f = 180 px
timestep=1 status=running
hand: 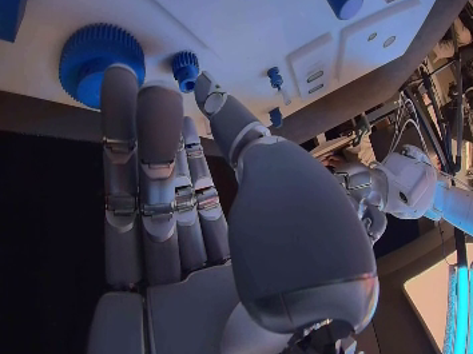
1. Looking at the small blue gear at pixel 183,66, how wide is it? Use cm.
2.0
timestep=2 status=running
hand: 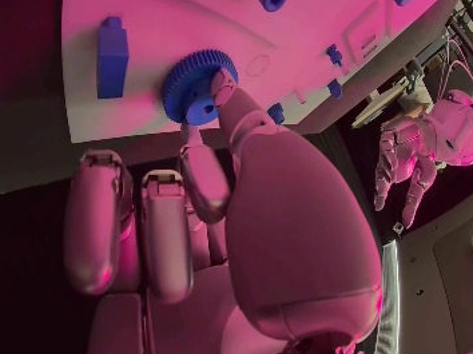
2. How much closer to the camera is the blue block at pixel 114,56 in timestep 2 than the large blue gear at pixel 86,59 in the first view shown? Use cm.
2.2
